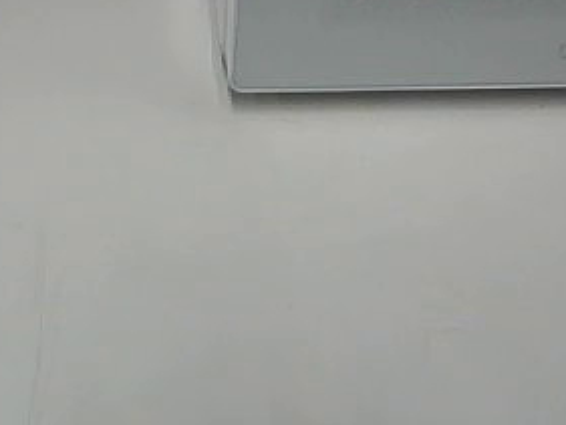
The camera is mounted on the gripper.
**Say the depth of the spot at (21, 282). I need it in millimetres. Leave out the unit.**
452

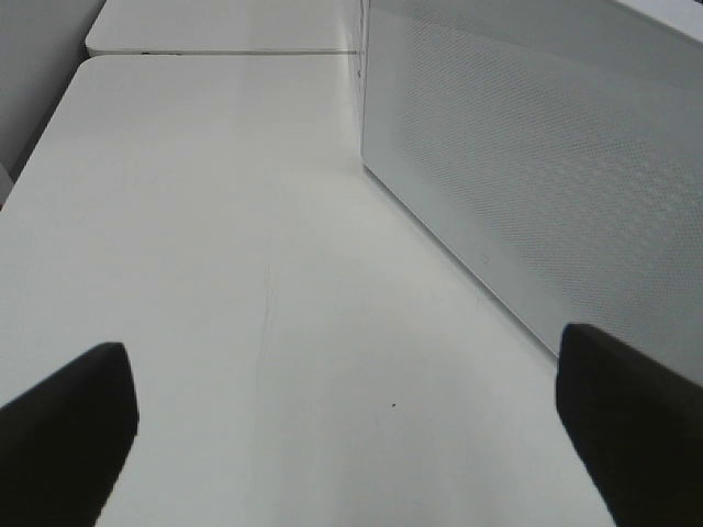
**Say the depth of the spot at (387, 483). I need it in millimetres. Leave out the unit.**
349

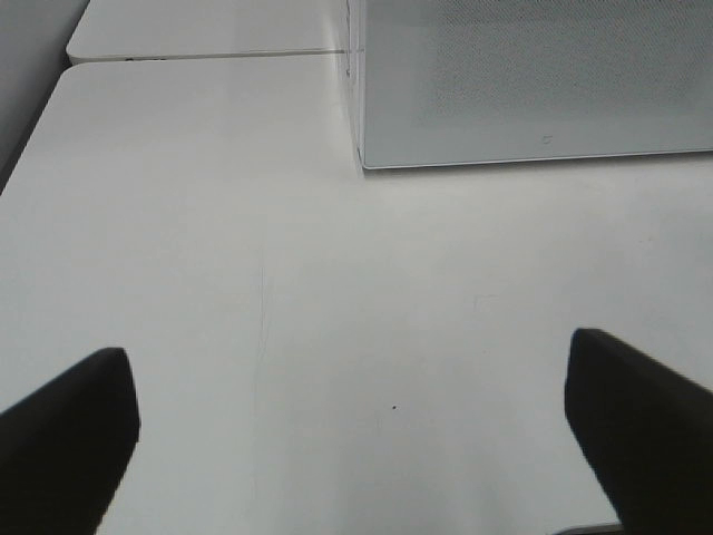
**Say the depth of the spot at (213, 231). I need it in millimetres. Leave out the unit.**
499

